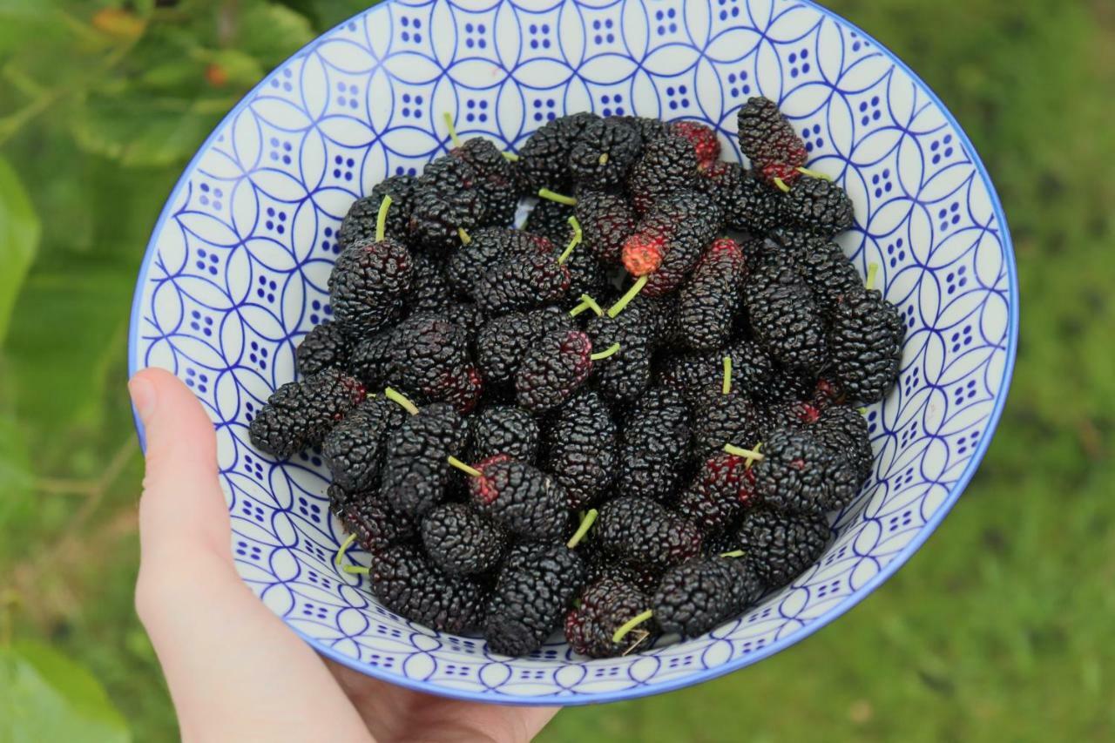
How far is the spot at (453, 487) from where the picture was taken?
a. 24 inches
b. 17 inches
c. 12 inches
c.
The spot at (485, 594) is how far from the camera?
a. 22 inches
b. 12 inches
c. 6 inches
b.
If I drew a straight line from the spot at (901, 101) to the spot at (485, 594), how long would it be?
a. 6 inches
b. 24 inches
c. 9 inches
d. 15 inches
a.
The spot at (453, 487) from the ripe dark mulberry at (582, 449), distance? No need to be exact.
1 inch
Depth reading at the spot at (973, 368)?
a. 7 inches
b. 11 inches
b.
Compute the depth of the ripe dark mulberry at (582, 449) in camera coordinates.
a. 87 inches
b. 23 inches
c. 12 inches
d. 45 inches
c.
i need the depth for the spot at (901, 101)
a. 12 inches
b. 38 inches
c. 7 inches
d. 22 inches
a.
